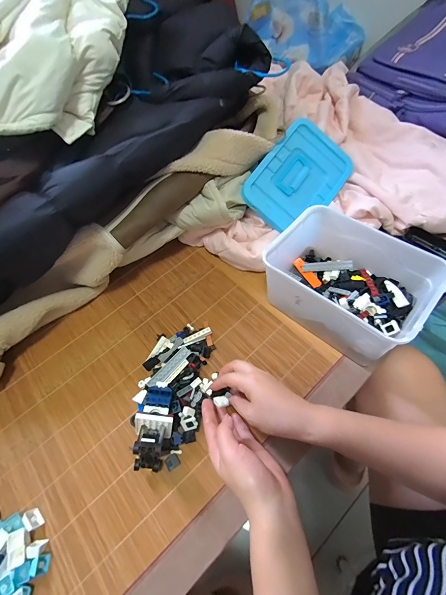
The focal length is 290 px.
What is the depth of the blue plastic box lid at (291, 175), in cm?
54.6
